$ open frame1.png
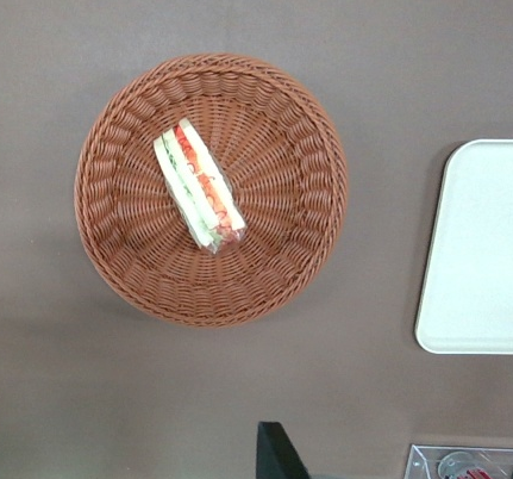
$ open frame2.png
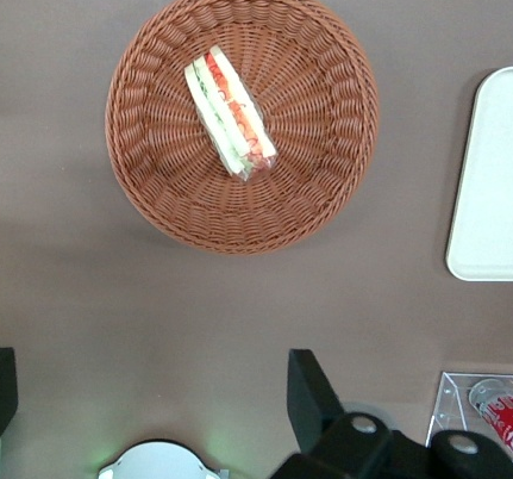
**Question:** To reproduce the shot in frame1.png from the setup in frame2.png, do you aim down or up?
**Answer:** Up

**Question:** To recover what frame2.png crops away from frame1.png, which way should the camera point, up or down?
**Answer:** Up

